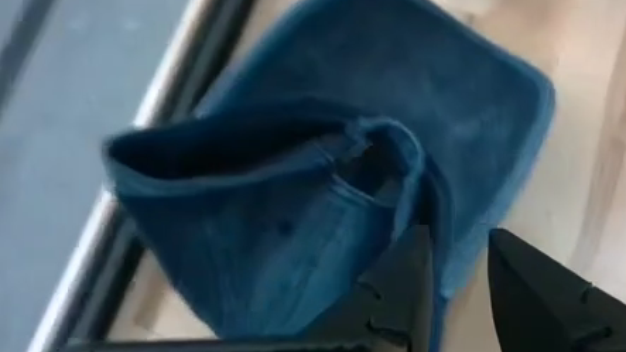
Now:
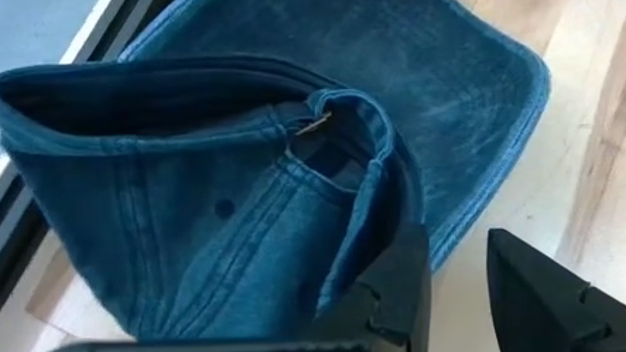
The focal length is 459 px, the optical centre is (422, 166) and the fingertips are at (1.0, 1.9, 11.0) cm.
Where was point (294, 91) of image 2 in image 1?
[336, 123]
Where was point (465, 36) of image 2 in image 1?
[480, 61]
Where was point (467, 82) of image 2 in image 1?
[484, 103]
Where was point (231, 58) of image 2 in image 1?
[282, 102]
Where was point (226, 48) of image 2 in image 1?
[280, 94]
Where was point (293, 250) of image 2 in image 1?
[347, 260]
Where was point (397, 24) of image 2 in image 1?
[420, 56]
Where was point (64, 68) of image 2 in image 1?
[159, 129]
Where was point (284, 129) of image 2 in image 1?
[332, 158]
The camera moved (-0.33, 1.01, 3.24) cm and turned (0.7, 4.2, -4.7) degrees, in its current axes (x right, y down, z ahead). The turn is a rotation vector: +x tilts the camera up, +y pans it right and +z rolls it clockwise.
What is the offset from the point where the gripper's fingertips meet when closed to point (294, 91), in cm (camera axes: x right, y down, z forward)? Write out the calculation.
Match in image 1: (336, 123)
Lens distortion: small
Corrected for the turn = (336, 123) rotated by (-0.7, -4.2, 4.7) degrees = (304, 120)
Disparity in y = 120 - 91 = 29 px
Pixels from centre = 120 - 166 = -46 px
Depth = (focal length * move down - pixels from centre * move ahead) / disparity = (459 * 1.01 - (-46) * 3.24) / 29 = (463.59 - (-149.04)) / 29 = 612.63 / 29 = 21.1 cm
Right of the camera = (x - centre x) * depth / focal length = (294 - 422) * 21.1 / 459 = -5.9 cm
Down from the camera = (y - centre y) * depth / focal length = (91 - 166) * 21.1 / 459 = -3.4 cm
From the fingertips = (right, down, depth) - fingertips = (-5.9, -3.4, 21.1) - (1.0, 1.9, 11.0) = (-6.9, -5.3, 10.1) cm
Between the fingers? no
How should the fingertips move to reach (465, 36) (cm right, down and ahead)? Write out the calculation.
Match in image 1: (480, 61)
Lens distortion: small
Corrected for the turn = (480, 61) rotated by (-0.7, -4.2, 4.7) degrees = (454, 71)
Disparity in y = 71 - 36 = 35 px
Pixels from centre = 71 - 166 = -95 px
Depth = (focal length * move down - pixels from centre * move ahead) / disparity = (459 * 1.01 - (-95) * 3.24) / 35 = (463.59 - (-307.8)) / 35 = 771.39 / 35 = 22.0 cm
Right of the camera = (x - centre x) * depth / focal length = (465 - 422) * 22.0 / 459 = 2.1 cm
Down from the camera = (y - centre y) * depth / focal length = (36 - 166) * 22.0 / 459 = -6.2 cm
From the fingertips = (right, down, depth) - fingertips = (2.1, -6.2, 22.0) - (1.0, 1.9, 11.0) = (1.1, -8.1, 11.0) cm
Between the fingers? no
